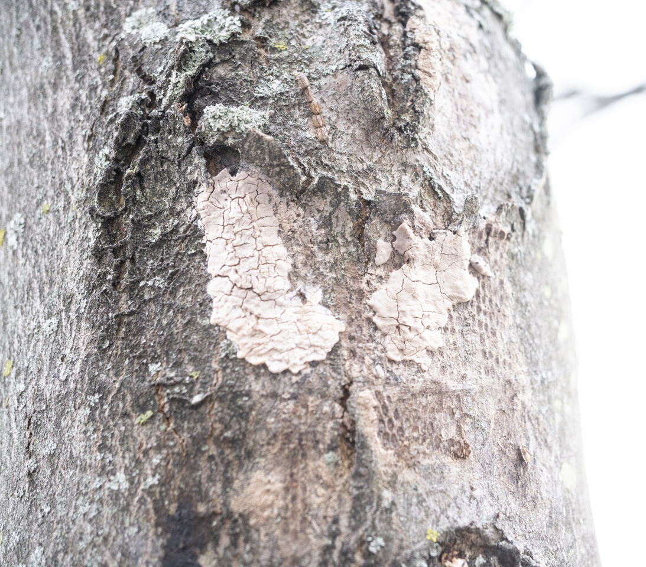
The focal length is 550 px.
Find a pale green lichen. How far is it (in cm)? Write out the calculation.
Location: (228, 124)
Opposite edges: (196, 130), (266, 116)
Size in the image = √((266 − 196)² + (130 − 116)²) = 71 px
Physical size ≈ 1.1 cm
Distance from the camera = focal length × physical size / size in the image = 550 × 1.1 / 71 = 8.5 cm
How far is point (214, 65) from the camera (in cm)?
9.0
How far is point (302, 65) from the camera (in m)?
0.093
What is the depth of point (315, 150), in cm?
8.7
